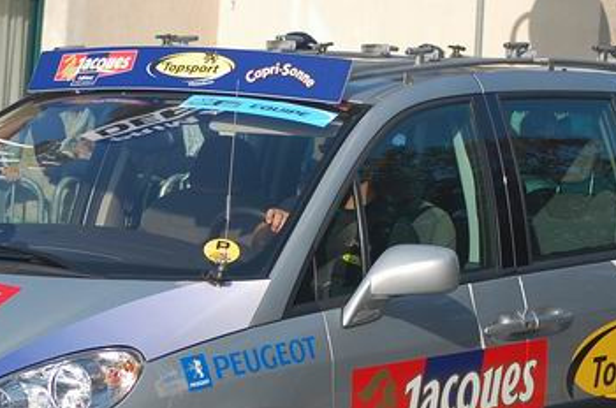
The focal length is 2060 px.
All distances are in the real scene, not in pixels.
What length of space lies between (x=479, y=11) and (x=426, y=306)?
877 cm

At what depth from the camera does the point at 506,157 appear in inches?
294

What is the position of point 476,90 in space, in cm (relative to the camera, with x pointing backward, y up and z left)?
(-744, 40, -60)

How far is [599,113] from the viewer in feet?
26.4

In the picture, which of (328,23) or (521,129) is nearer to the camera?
(521,129)

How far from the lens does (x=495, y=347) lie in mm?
7075

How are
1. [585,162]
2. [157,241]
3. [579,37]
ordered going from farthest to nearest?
[579,37] > [585,162] > [157,241]

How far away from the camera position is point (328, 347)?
6.46 meters

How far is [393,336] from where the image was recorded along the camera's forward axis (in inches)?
263

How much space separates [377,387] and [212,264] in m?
0.67

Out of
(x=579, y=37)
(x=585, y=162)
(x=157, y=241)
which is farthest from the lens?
(x=579, y=37)

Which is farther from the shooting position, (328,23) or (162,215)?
(328,23)

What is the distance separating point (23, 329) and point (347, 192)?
1.29 meters

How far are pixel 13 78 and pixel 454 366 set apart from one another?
11.6 metres

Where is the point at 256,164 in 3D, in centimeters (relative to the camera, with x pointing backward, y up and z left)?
(-680, 13, 17)

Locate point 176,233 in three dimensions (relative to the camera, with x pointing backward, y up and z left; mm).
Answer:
(-6654, -93, 423)

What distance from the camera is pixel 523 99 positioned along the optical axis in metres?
7.67

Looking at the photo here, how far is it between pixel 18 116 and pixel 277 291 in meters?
1.64

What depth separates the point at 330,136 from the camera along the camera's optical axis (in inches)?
270

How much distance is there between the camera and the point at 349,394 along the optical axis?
650cm

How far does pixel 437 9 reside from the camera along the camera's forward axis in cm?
1837

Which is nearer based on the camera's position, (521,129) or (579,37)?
(521,129)

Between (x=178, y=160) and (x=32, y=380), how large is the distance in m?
1.31
